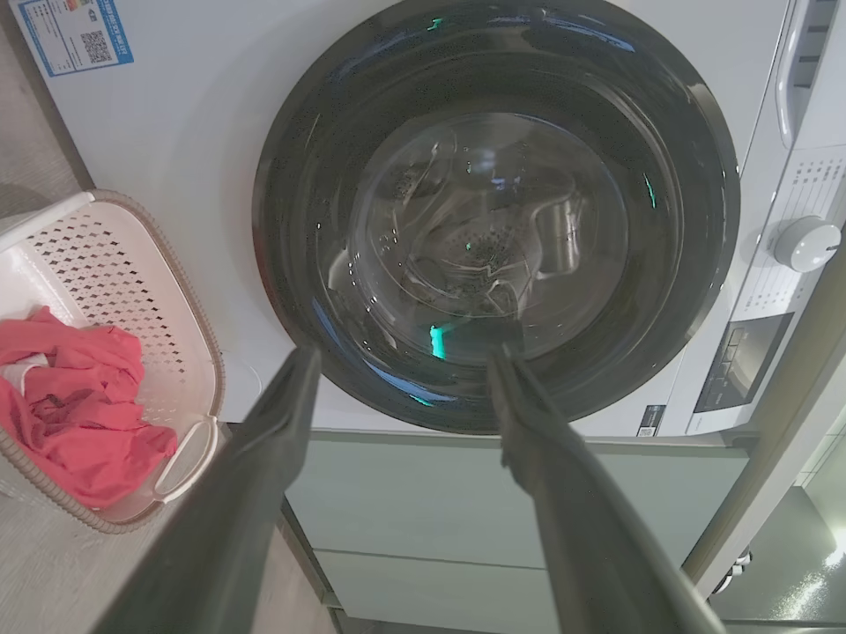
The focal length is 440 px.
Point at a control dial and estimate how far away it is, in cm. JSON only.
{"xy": [806, 242], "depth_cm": 41.6}
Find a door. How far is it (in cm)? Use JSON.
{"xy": [310, 177], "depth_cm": 42.2}
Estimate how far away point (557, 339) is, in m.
0.534
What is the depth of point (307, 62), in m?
0.394
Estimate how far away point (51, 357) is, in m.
0.424
